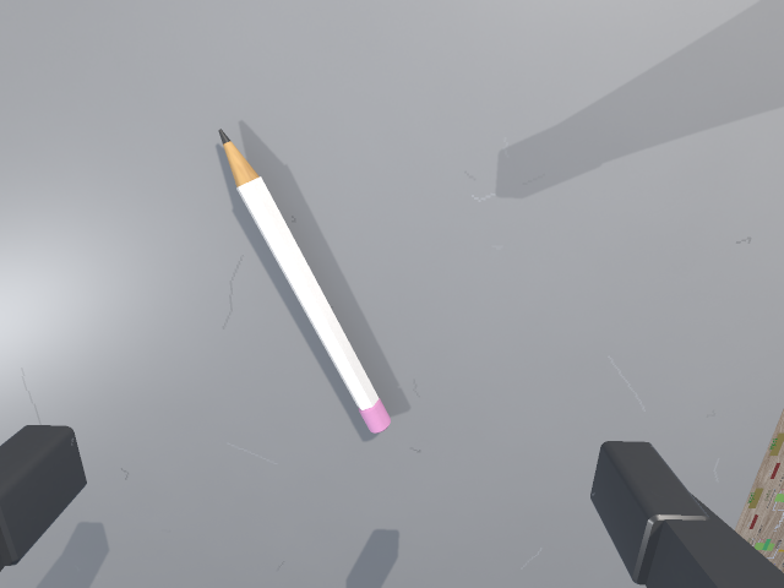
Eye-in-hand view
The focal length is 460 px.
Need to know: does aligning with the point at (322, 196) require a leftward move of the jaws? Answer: yes
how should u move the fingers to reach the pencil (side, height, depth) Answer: 0.8in to the left / 0.4in up / 2.9in forward
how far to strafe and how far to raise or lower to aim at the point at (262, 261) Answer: 1.4in to the left / 0.6in up
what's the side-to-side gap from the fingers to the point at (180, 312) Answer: 2.7in to the left
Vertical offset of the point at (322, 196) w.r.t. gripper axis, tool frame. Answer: 1.5in up
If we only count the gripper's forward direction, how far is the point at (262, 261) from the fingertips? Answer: 3.2in
